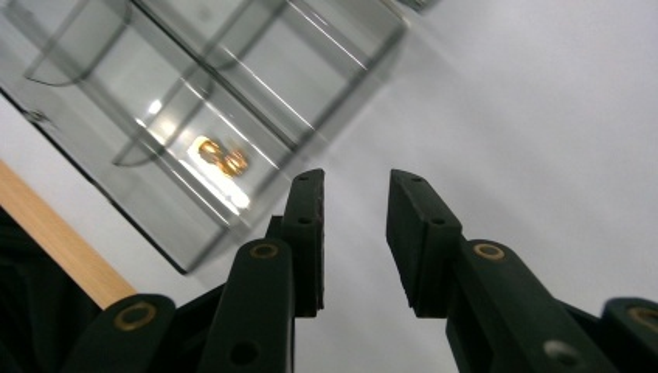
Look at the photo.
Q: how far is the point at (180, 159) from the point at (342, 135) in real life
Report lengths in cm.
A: 8.1 cm or so.
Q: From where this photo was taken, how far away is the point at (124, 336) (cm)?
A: 5.2 cm.
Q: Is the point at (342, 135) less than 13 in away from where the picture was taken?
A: yep
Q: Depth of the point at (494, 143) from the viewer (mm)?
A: It's 153 mm away.
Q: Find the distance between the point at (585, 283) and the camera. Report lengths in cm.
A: The point at (585, 283) sits about 15.2 cm away.
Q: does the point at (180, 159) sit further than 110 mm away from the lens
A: yep
